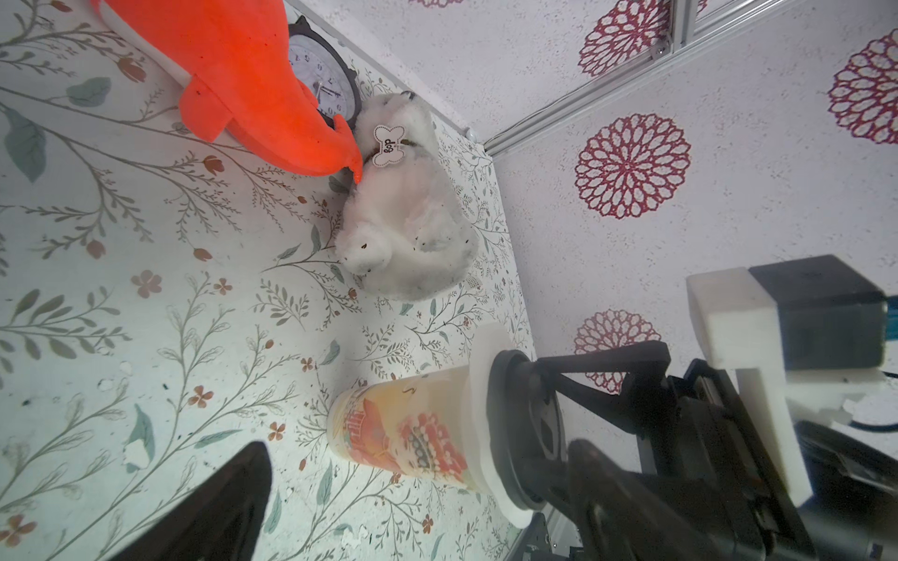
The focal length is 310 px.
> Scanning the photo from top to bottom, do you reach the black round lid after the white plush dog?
yes
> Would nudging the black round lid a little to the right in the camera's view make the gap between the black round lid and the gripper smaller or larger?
larger
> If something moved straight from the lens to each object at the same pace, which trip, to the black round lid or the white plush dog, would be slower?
the white plush dog
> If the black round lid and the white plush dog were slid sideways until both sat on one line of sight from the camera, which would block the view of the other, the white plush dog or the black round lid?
the black round lid
